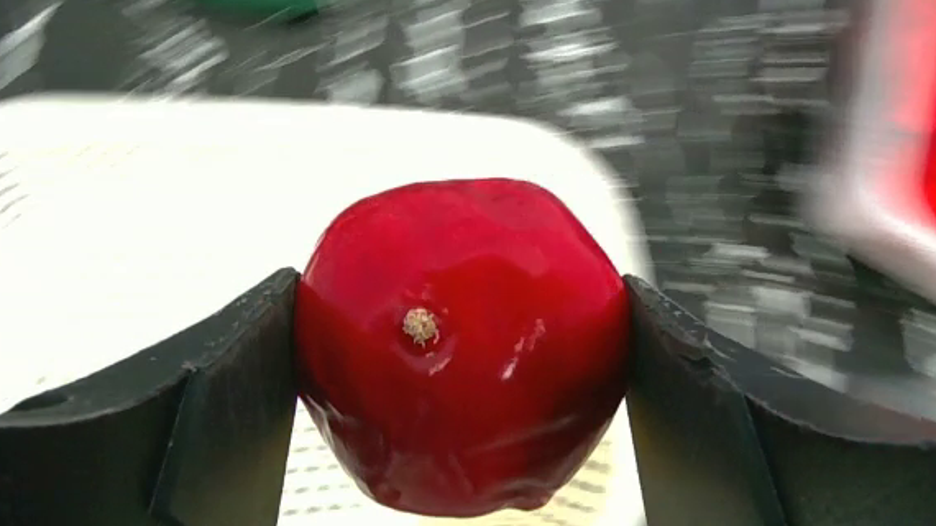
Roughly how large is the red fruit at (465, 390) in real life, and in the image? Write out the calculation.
Physical size ≈ 6.9 cm
Edge pixels: (454, 181), (472, 515)
Apparent size = √((472 - 454)² + (515 - 181)²) = 334 px
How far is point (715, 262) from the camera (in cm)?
46.3
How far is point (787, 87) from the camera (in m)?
0.53
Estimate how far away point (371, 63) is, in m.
0.43
